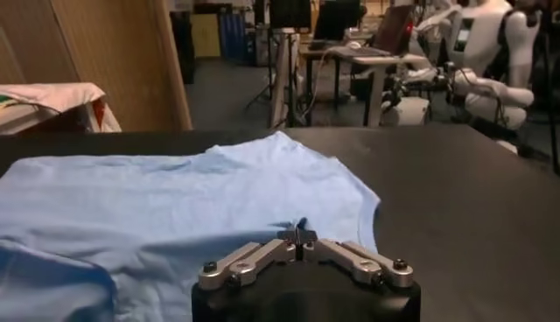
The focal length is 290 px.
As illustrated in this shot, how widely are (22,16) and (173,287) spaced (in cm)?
210.1

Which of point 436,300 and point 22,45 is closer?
point 436,300

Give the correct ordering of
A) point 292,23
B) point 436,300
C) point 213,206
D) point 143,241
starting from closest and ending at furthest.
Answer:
point 436,300
point 143,241
point 213,206
point 292,23

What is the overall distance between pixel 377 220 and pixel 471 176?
0.194 m

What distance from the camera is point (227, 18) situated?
612.2 cm

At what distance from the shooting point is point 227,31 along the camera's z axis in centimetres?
623.7

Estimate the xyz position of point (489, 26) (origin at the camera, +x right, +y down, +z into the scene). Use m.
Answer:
(1.015, -0.681, 1.393)

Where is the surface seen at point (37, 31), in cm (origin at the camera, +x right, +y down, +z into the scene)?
(-136.3, -74.8, 159.3)

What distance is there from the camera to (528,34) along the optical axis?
1284 mm

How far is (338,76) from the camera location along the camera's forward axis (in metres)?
3.385

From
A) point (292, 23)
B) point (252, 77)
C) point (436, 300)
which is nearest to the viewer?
point (436, 300)

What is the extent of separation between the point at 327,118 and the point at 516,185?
272.9 cm

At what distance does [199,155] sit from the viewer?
0.487 m

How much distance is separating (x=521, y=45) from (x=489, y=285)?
1541 mm

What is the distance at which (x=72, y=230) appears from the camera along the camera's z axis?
1.074 ft

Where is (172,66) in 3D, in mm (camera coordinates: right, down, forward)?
(-553, -507, 1454)

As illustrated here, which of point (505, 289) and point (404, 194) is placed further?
point (404, 194)

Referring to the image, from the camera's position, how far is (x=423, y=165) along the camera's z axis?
1.502 ft

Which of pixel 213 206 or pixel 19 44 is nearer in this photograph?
pixel 213 206

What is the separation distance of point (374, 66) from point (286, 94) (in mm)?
988

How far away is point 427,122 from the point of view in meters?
2.844

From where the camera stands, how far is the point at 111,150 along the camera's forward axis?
543 millimetres

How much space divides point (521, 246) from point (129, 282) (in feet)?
1.297
